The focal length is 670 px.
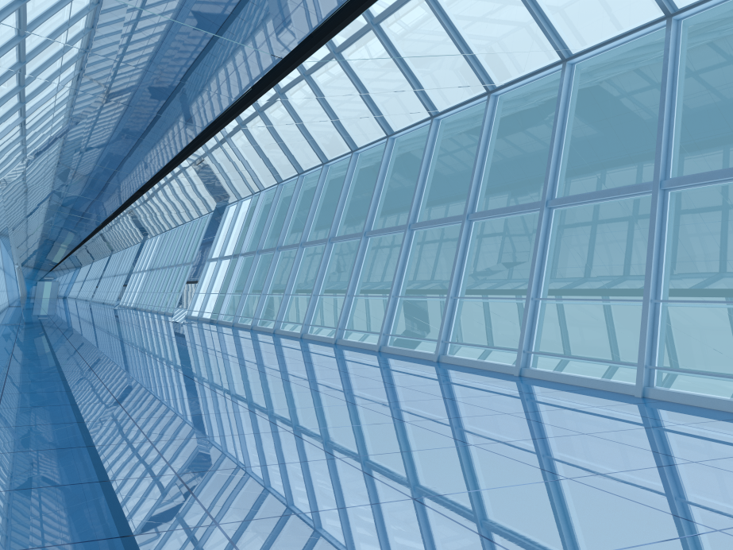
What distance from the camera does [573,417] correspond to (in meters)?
6.37

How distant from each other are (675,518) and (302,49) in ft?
18.7

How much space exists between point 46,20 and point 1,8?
515mm

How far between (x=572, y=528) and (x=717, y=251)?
5587cm

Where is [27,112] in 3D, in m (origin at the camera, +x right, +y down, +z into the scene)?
(-6.26, -2.88, 12.01)

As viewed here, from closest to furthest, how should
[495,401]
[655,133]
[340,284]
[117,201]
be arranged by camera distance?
[495,401]
[117,201]
[340,284]
[655,133]

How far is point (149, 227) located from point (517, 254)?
23.0m

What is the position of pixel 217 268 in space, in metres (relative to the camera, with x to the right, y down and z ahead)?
(-5.20, -0.26, 24.34)

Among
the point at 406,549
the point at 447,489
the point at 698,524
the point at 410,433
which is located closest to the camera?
the point at 406,549

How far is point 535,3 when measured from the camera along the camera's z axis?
21.9ft

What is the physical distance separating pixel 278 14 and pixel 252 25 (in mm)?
480

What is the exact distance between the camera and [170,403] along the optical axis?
691 cm

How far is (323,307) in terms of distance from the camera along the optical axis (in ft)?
115

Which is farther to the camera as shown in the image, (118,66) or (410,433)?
(118,66)

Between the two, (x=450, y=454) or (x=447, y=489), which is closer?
(x=447, y=489)

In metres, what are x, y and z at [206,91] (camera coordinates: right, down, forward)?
(-2.23, -2.47, 9.03)

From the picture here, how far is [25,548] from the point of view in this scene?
124 inches

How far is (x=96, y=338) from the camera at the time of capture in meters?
15.7

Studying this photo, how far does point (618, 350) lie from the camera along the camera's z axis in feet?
162

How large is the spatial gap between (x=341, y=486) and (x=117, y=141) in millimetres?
10642

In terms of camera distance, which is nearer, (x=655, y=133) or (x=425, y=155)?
(x=425, y=155)

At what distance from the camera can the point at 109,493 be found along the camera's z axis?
3.94 metres

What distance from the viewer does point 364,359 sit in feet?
37.6
